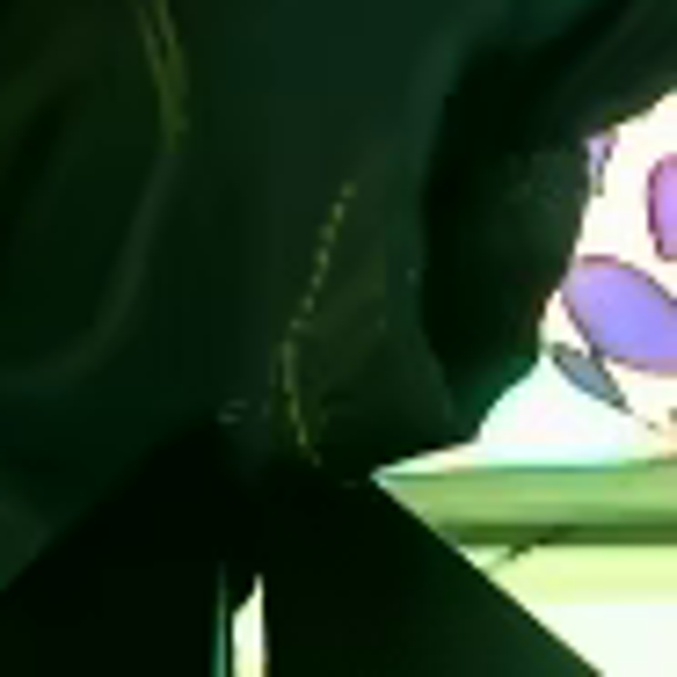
1. How far back from the lens is the point at <658, 353> in centimetres? Return JSON.
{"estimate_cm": 40.2}
2. Find the depth of the point at <425, 564>. Report lengths in centimetres. Return JSON.
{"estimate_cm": 12.9}
3. Give the depth of the point at <607, 229> relative to the camera. Report lengths in centimetres. Return JSON.
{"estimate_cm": 39.8}
4. What is the distance between the camera and the point at <3, 658> in centimetres? Return JSON.
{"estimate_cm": 11.0}
